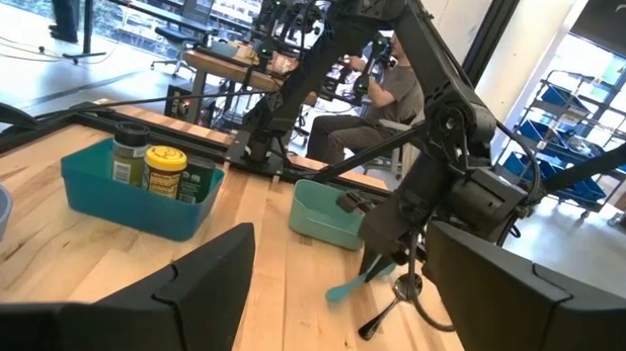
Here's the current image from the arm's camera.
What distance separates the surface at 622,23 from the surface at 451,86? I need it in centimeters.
494.9 centimeters
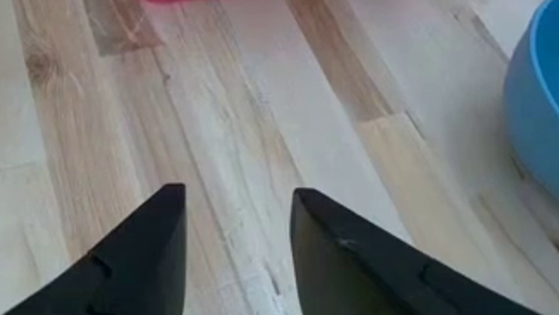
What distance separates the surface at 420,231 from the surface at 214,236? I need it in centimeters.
11.3 centimeters
